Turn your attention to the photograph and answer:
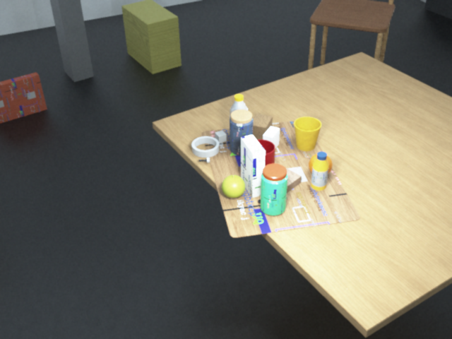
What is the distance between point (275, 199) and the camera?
160.0cm

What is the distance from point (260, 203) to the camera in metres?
1.650

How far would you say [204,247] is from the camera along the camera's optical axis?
2397mm

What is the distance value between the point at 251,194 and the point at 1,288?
1178 millimetres

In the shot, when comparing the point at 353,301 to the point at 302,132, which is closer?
the point at 353,301

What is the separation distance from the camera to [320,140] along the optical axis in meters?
1.956

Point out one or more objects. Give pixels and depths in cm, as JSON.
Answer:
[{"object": "bottle", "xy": [320, 171], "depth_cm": 169.1}, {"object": "box", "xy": [252, 164], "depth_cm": 163.8}]

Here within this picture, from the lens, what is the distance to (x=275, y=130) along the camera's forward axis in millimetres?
1892

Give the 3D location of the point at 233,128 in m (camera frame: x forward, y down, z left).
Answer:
(1.830, -0.133, -0.024)

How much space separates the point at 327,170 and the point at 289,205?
15.8cm

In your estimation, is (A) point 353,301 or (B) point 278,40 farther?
(B) point 278,40

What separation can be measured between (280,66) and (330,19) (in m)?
0.621

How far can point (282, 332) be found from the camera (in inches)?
80.42

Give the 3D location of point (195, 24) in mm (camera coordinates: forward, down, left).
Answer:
(4348, -1130, 234)

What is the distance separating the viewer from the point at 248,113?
183.7 centimetres

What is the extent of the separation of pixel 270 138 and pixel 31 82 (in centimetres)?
188.1

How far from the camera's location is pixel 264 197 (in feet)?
5.289

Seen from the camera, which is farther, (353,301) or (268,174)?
(268,174)
